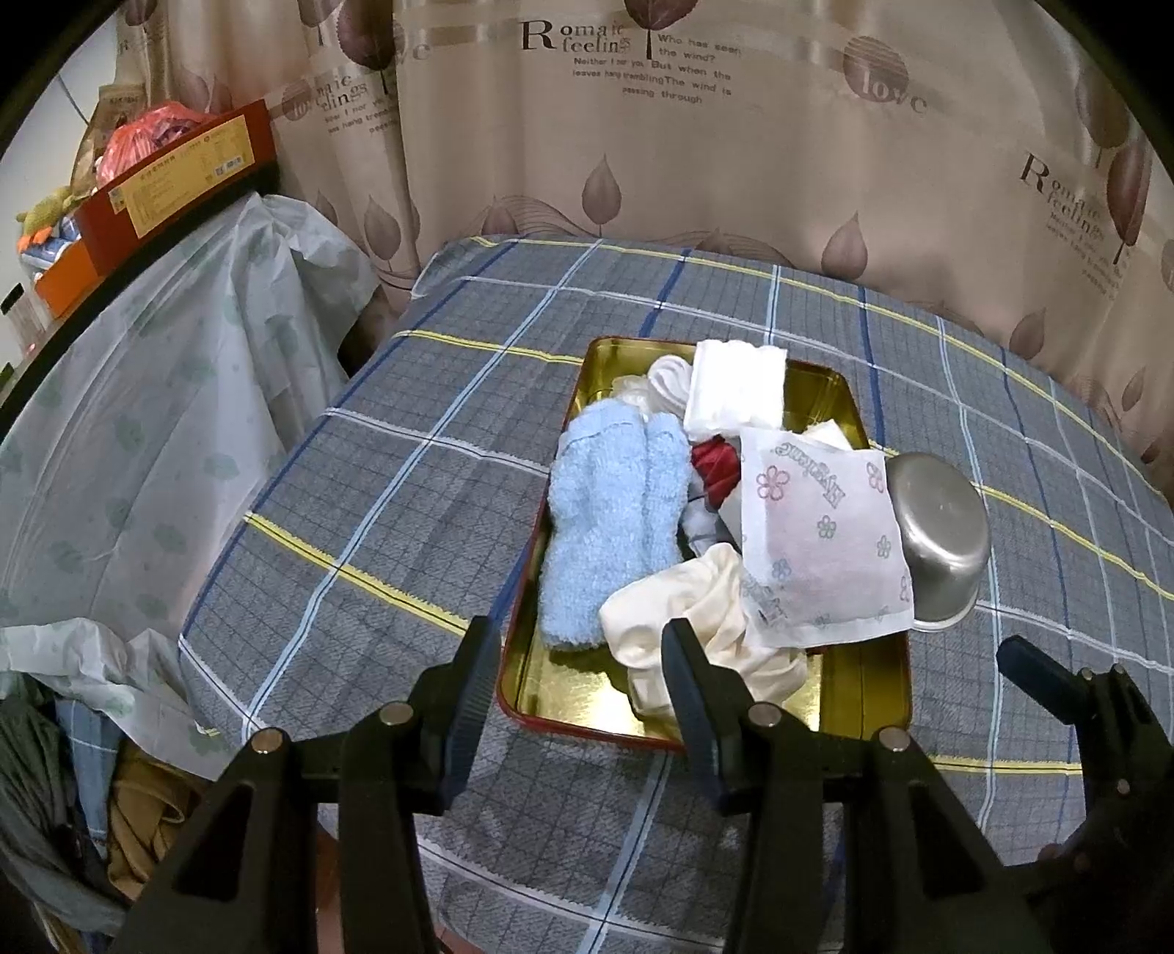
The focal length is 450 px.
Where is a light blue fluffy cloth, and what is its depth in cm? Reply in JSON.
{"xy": [617, 472], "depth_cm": 18.7}
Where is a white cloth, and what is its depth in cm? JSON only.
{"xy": [735, 389], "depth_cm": 19.3}
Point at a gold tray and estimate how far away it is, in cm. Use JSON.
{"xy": [853, 693], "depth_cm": 17.6}
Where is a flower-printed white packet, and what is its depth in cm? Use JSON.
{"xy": [825, 577], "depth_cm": 15.1}
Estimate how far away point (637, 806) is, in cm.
16.8
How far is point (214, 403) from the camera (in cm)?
51.4
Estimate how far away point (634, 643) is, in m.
0.162
